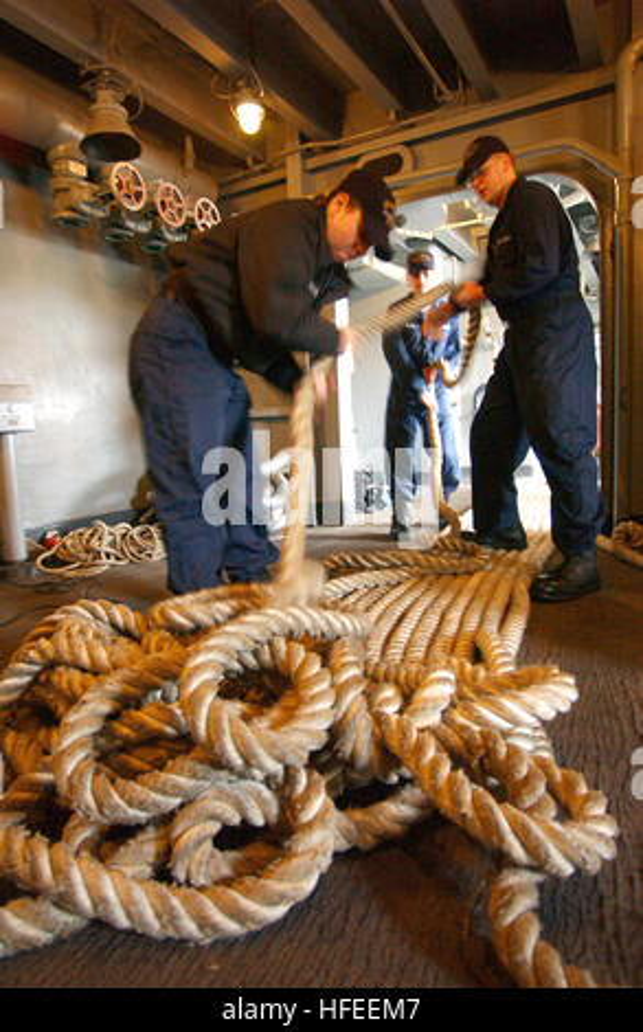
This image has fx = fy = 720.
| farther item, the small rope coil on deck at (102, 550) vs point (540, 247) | The small rope coil on deck at (102, 550). |
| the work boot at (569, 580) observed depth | 239 cm. |
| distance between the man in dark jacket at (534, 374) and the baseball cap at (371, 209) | 77 cm. |
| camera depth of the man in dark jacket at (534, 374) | 241 cm. |
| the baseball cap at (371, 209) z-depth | 208 cm. |
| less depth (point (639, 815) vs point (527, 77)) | Point (639, 815). |
